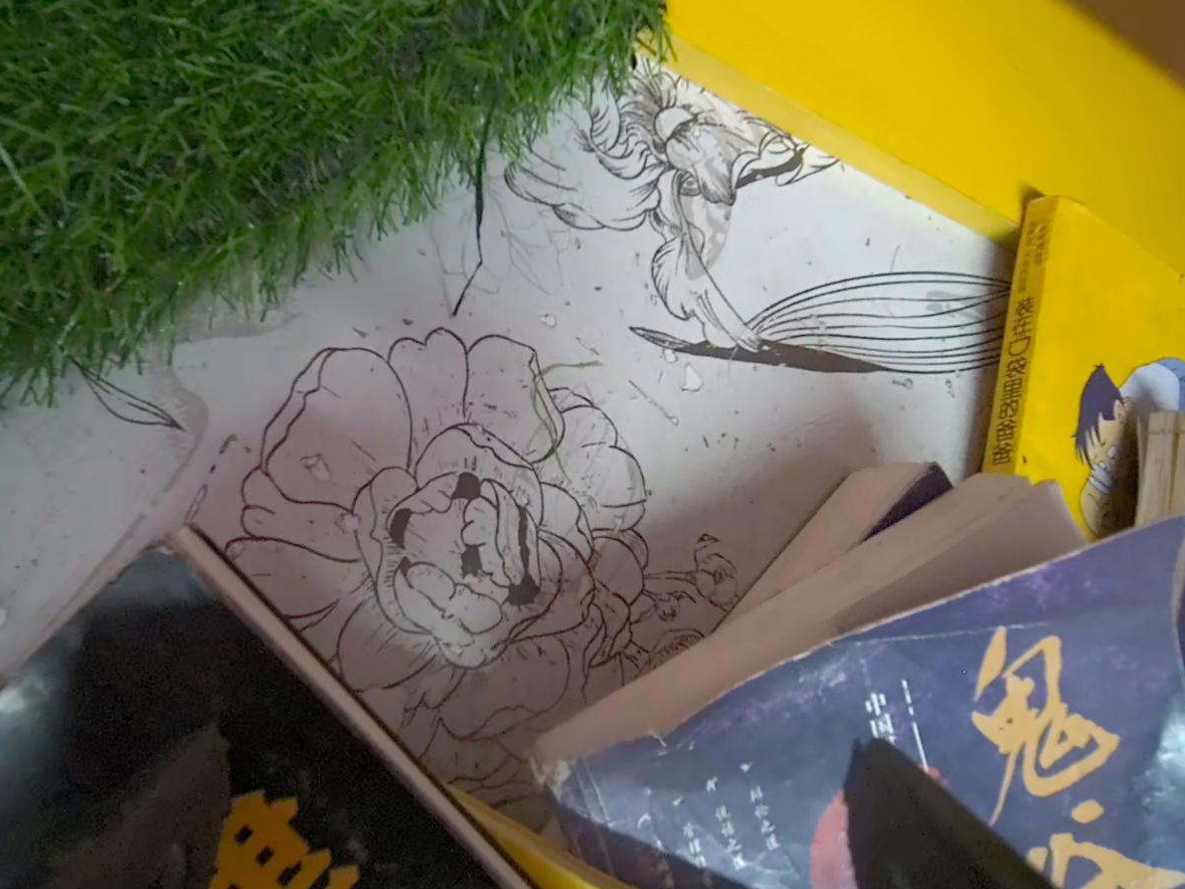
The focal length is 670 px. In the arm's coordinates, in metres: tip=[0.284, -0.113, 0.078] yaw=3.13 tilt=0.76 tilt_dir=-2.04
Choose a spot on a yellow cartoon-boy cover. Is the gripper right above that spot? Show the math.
Yellow cartoon-boy cover: at (1122, 344)
Spot straight below the gripper: (412, 683)
Offset right in the picture ≈ 0.258 m
Offset up in the picture ≈ 0.095 m
Picture right, in the arm's axes = (cos(yaw), sin(yaw)) = (cos(3.13), sin(3.13)) = (-1.000, 0.012)
Picture up, in the arm's axes = (-sin(yaw), cos(yaw)) = (-0.012, -1.000)
Move = offset right * picture right + offset up * picture up = 0.258 * (-1.000, 0.012) + 0.095 * (-0.012, -1.000) = (-0.259, -0.092) m
Goal = tip + move = (0.284, -0.113) + (-0.259, -0.092) = (0.025, -0.205) m
Distance to move = sqrt((-0.259)^2 + (-0.092)^2) = 0.275 m
Lined up (within 0.02 m)? 0.275 >= 0.02, so no
